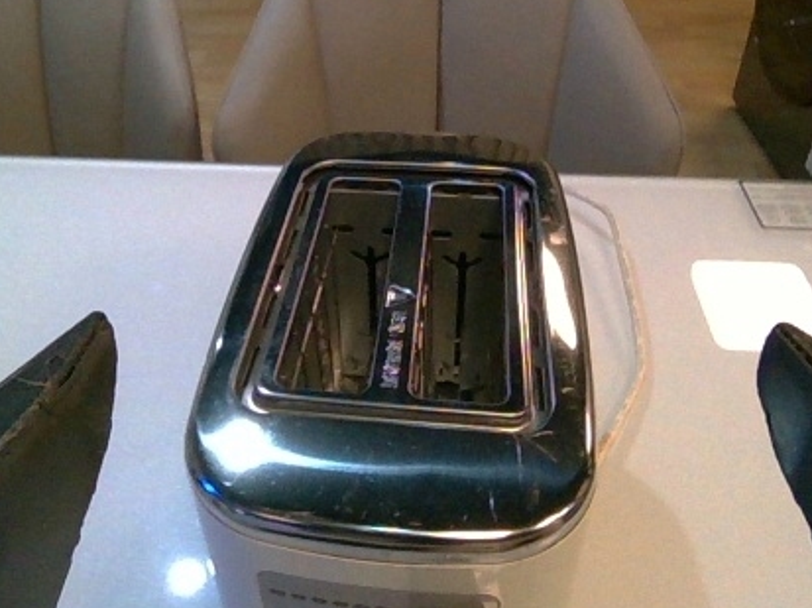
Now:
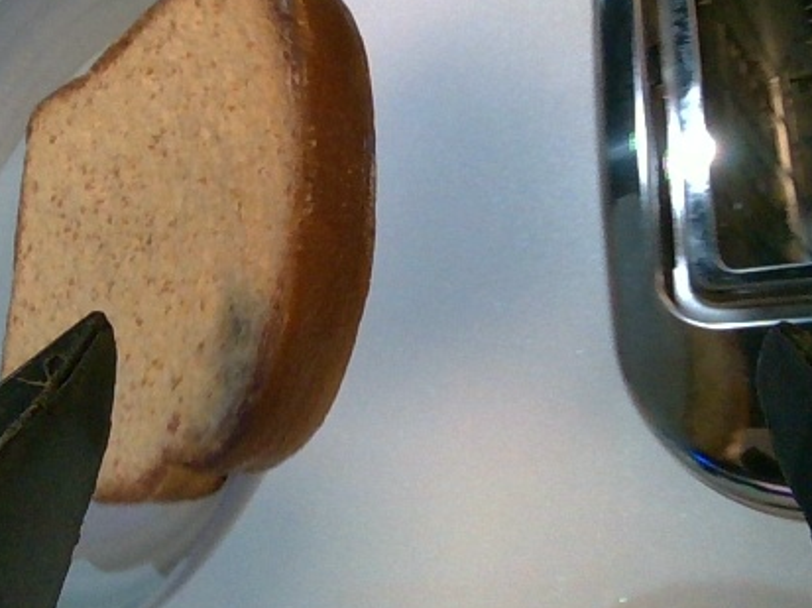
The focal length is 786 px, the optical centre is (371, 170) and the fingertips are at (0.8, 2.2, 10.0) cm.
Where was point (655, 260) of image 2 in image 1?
[236, 373]
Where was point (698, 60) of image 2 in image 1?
[302, 285]
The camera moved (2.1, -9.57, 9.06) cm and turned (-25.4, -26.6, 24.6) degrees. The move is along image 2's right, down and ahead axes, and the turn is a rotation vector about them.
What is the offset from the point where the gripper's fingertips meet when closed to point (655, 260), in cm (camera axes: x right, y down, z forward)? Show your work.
Match in image 1: (236, 373)
Lens distortion: small
Without the rotation = (236, 373) rotated by (25.4, 26.6, -24.6) degrees = (626, -20)
Shift in y = -20 - 260 = -280 px
Pixels from centre = -20 - 170 = -190 px
Depth = (focal length * move down - pixels from centre * move ahead) / shift = (786 * (-9.57) - (-190) * 9.06) / (-280) = (-7522.02 - (-1721.4)) / (-280) = -5800.62 / (-280) = 20.7 cm
Right of the camera = (x - centre x) * depth / focal length = (655 - 371) * 20.7 / 786 = 7.5 cm
Down from the camera = (y - centre y) * depth / focal length = (260 - 170) * 20.7 / 786 = 2.4 cm
Offset = (right, down, depth) - fingertips = (7.5, 2.4, 20.7) - (0.8, 2.2, 10.0) = (6.7, 0.2, 10.7) cm
Between the fingers? no
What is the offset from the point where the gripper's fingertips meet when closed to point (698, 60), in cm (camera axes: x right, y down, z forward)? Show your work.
Match in image 1: (302, 285)
Lens distortion: small
Without the rotation = (302, 285) rotated by (25.4, 26.6, -24.6) degrees = (660, -138)
Shift in y = -138 - 60 = -198 px
Pixels from centre = -138 - 170 = -308 px
Depth = (focal length * move down - pixels from centre * move ahead) / shift = (786 * (-9.57) - (-308) * 9.06) / (-198) = (-7522.02 - (-2790.48)) / (-198) = -4731.54 / (-198) = 23.9 cm
Right of the camera = (x - centre x) * depth / focal length = (698 - 371) * 23.9 / 786 = 9.9 cm
Down from the camera = (y - centre y) * depth / focal length = (60 - 170) * 23.9 / 786 = -3.3 cm
Offset = (right, down, depth) - fingertips = (9.9, -3.3, 23.9) - (0.8, 2.2, 10.0) = (9.1, -5.5, 13.9) cm
Between the fingers? no
